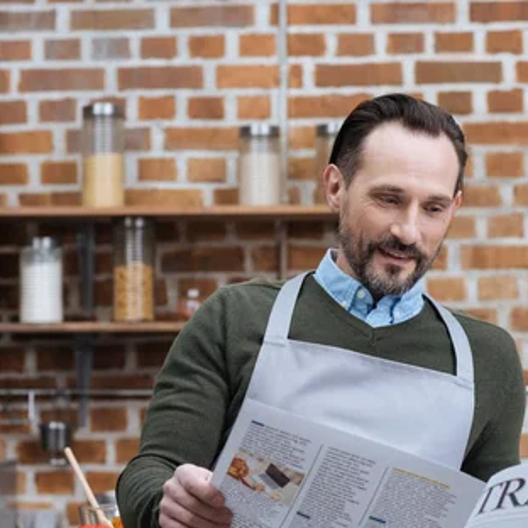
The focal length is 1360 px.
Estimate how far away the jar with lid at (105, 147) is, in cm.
364.8
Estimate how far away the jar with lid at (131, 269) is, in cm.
363.1
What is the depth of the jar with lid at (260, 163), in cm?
363.1
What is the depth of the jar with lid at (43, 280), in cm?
364.1
